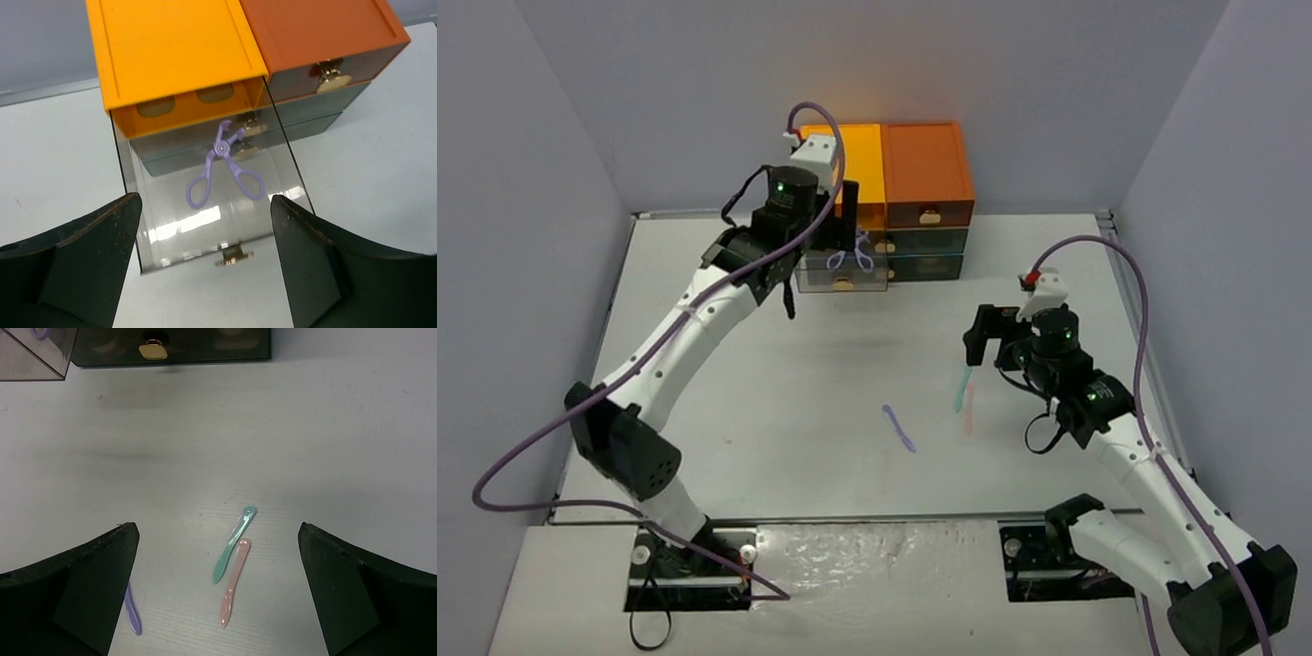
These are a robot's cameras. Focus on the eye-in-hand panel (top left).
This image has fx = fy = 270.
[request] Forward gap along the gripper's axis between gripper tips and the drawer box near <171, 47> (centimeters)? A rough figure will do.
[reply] 18 centimeters
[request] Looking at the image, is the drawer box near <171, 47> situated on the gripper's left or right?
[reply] left
